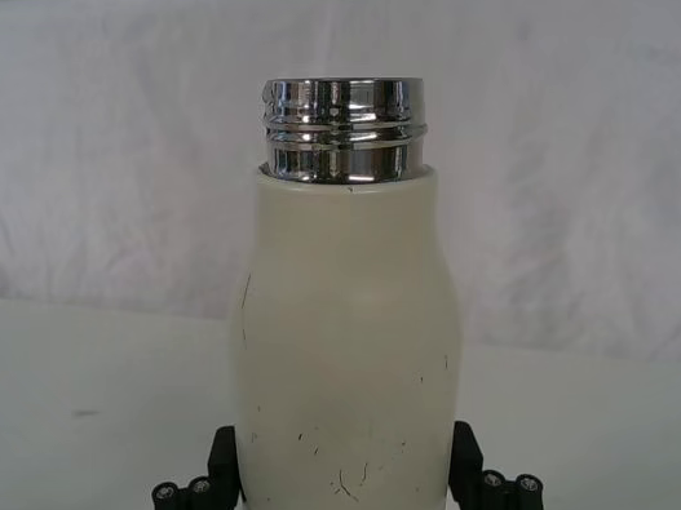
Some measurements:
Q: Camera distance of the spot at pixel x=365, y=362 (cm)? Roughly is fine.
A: approx. 12 centimetres
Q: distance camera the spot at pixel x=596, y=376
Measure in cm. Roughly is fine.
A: approx. 40 centimetres
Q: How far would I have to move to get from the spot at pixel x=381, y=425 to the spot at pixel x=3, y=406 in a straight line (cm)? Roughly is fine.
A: approx. 35 centimetres
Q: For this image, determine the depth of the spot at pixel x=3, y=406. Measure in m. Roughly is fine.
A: approx. 0.36 metres
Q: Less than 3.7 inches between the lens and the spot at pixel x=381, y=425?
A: no
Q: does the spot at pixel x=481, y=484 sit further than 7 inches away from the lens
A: no
